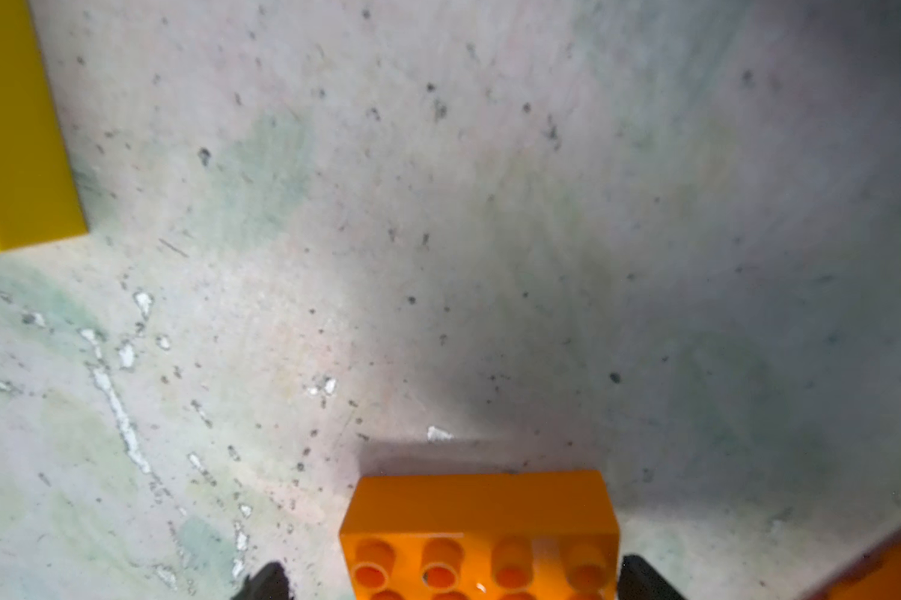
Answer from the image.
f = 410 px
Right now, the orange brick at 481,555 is 10 mm from the gripper tips.
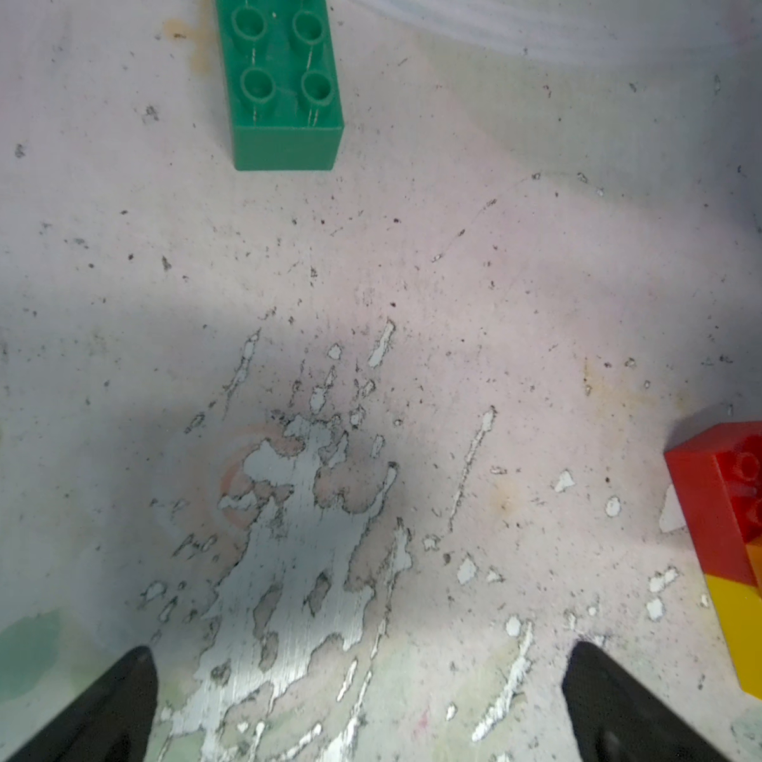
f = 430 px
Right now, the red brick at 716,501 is 141 mm from the gripper tips.
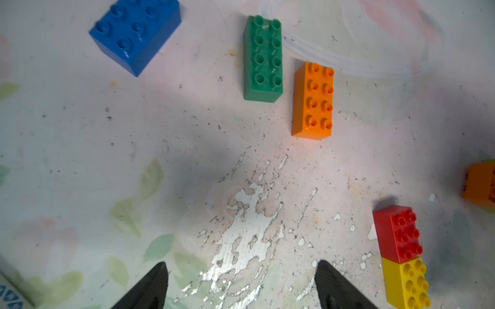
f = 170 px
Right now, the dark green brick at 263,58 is 150 mm from the gripper tips.
